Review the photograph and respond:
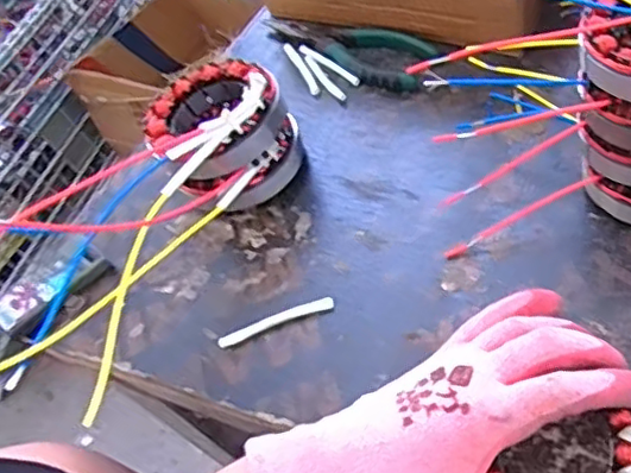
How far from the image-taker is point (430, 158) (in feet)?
1.56

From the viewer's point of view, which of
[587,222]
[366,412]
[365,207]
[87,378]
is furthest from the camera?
[87,378]

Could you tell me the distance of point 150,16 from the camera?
3.850 feet

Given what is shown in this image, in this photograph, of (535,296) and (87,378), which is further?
(87,378)

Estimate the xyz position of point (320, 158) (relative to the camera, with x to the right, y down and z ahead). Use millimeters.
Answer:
(6, -56, 507)

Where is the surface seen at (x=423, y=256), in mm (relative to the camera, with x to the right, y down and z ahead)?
(69, 12, 436)

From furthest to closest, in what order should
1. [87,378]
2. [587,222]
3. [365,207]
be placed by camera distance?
[87,378], [365,207], [587,222]

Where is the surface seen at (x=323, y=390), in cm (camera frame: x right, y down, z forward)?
(0.8, 8.4, 40.5)

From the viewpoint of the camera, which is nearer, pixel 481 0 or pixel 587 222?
pixel 587 222

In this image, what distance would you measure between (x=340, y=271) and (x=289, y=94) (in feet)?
0.55

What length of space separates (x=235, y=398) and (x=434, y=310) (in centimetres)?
11.9

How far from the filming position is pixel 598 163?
378mm

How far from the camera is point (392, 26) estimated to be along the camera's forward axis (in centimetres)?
54.7

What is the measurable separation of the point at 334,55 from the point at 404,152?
0.380 ft

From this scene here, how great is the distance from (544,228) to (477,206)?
4.9cm

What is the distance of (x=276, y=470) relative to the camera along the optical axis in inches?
12.56

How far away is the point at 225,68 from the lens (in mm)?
488

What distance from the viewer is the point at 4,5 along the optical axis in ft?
5.20

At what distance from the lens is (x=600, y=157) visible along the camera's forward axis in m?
0.38

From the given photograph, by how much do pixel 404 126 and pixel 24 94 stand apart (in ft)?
2.51

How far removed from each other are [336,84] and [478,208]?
6.49 inches

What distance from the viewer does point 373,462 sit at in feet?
1.02
